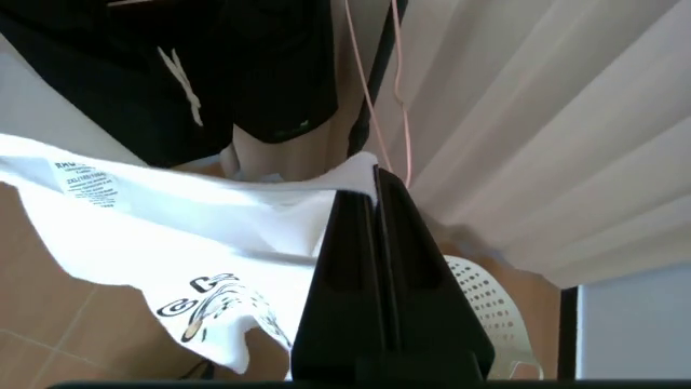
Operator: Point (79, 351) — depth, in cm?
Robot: 112.3 cm
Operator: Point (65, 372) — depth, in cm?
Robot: 109.2 cm
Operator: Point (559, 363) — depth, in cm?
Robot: 126.8 cm
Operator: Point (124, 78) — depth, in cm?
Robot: 53.0 cm
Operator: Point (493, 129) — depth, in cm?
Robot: 86.1 cm
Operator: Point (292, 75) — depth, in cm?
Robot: 69.7 cm
